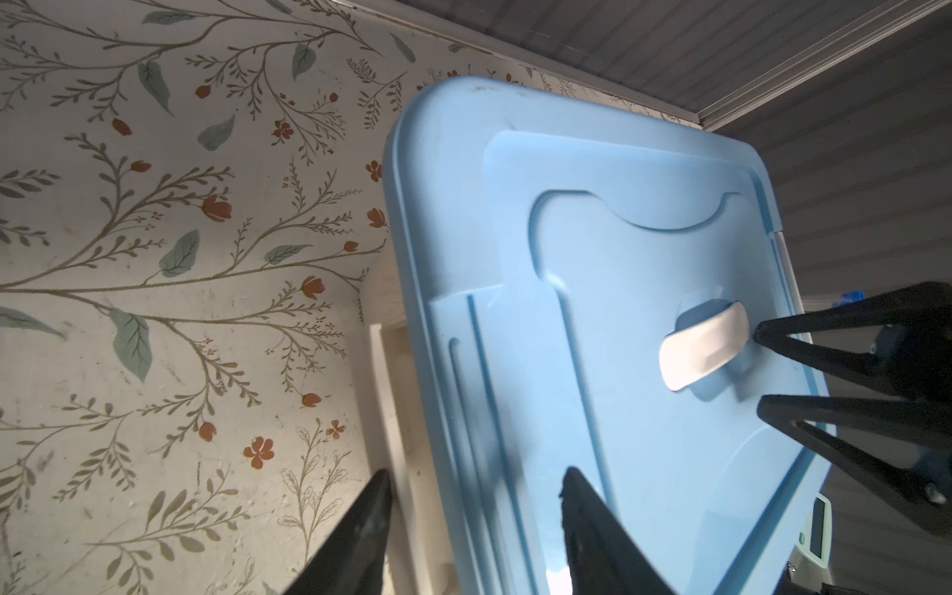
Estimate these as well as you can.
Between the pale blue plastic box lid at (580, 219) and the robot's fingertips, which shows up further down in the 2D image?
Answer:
the robot's fingertips
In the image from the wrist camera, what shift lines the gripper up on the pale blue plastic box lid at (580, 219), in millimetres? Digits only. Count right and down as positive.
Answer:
+44, -53
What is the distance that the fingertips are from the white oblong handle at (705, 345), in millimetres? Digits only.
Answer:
147
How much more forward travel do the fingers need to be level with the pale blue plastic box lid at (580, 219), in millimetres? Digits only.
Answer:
74
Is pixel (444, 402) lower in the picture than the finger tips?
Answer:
no
